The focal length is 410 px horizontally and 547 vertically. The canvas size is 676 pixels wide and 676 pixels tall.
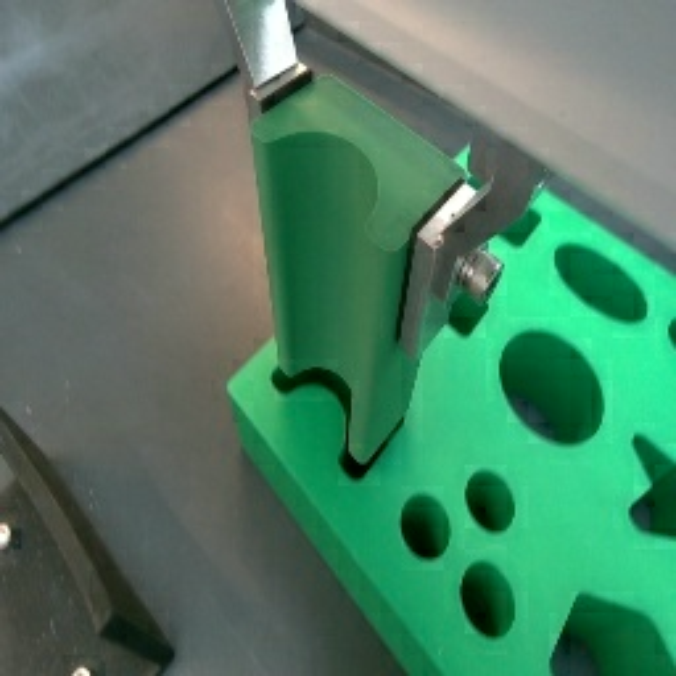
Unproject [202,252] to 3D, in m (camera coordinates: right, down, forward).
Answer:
(-0.100, -0.050, 0.320)

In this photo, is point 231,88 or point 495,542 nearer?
point 495,542

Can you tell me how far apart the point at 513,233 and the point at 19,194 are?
38.4 cm

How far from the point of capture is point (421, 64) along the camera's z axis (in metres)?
0.079

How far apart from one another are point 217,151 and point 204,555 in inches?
10.68

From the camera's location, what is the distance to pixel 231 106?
41.3cm

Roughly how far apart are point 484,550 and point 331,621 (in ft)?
0.270

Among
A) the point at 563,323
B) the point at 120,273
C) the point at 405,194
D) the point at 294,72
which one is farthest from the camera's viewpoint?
the point at 120,273

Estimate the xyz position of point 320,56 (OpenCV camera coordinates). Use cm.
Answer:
(-1.1, -23.7, 46.1)

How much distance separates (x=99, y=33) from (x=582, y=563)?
46.3cm

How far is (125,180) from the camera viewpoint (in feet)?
1.173

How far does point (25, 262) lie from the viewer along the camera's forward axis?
311mm

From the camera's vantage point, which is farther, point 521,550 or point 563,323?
point 563,323

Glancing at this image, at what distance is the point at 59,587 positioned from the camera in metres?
0.203

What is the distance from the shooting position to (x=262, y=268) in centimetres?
31.4

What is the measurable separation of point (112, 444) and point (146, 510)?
1.62 inches

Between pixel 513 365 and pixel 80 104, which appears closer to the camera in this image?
pixel 513 365

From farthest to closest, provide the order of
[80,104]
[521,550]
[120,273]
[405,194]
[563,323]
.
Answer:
[80,104]
[120,273]
[563,323]
[521,550]
[405,194]

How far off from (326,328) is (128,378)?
0.162 metres

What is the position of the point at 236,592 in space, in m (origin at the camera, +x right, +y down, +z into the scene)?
(-0.048, 0.098, 0.211)

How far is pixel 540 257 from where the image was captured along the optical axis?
0.254 m

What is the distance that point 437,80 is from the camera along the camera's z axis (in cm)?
7.9

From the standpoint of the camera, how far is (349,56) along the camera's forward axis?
1.517 feet
